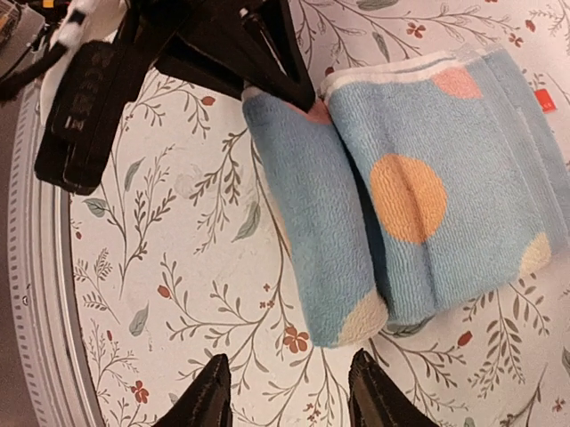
Judging from the image, how far is the point at (291, 277) from the point at (201, 229), in m?
Answer:
It's about 0.06 m.
How far off is the point at (480, 105) from whoever took this picture, in m?
Answer:
It's 0.13 m away.
From where this photo was taken, how far away is the point at (33, 228), in m?
Answer:
Its depth is about 0.24 m.
Determine the distance from the point at (442, 16) to the point at (480, 105). (Unit: m)
Answer:
Looks like 0.08 m.
Tell me if the point at (476, 249) is farther away than the point at (150, 127).
Answer:
no
Find the depth of the point at (442, 16). (Unit: m)
Answer:
Close to 0.16 m.
